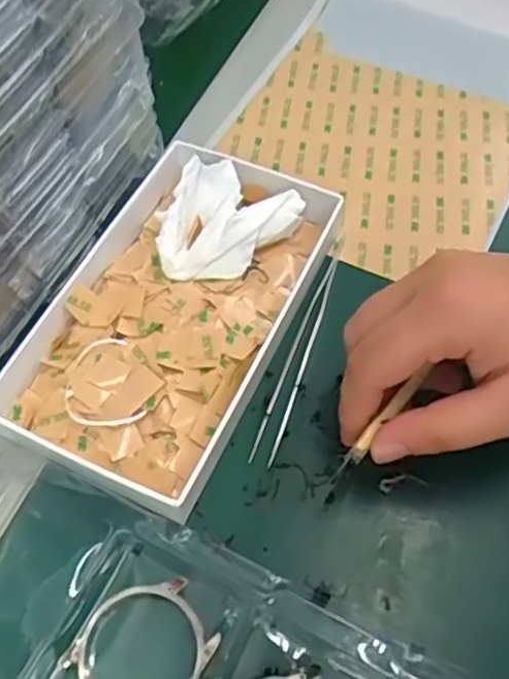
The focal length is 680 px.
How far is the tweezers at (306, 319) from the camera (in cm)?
32.2
